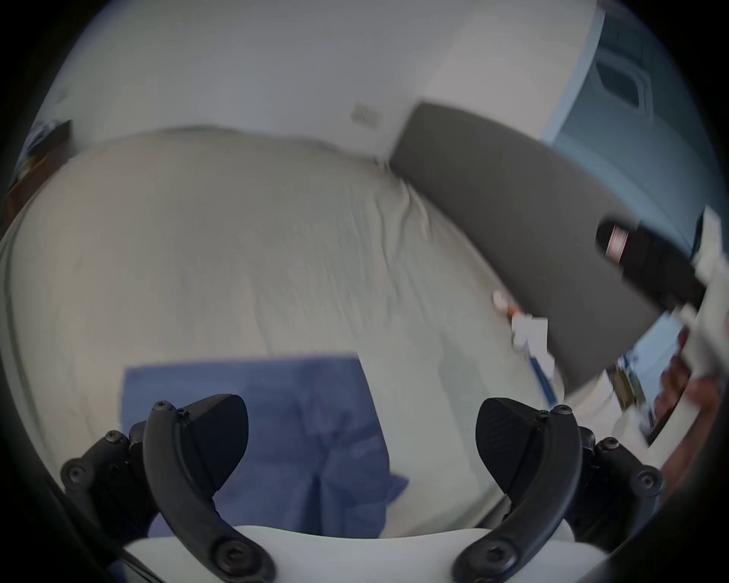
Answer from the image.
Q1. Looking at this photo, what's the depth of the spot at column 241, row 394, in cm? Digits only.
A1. 17.8

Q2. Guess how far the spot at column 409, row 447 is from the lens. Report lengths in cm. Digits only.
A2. 21.2

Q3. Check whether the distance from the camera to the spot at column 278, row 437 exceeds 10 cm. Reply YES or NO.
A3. YES

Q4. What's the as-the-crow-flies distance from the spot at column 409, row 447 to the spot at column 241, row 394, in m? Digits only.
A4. 0.198

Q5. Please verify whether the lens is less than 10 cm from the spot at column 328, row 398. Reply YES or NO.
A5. NO

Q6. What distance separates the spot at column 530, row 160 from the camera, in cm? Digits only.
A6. 49.1

